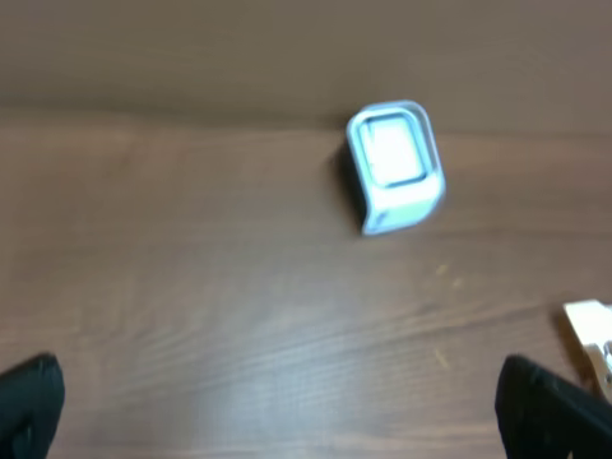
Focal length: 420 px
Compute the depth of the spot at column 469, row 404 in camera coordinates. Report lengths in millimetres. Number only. 427
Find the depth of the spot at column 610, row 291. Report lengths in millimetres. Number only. 529
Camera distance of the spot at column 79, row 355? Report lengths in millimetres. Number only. 375
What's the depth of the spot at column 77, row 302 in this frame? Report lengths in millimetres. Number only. 397
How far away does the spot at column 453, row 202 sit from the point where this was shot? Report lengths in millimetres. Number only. 550
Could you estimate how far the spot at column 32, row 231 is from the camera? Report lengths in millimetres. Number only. 423
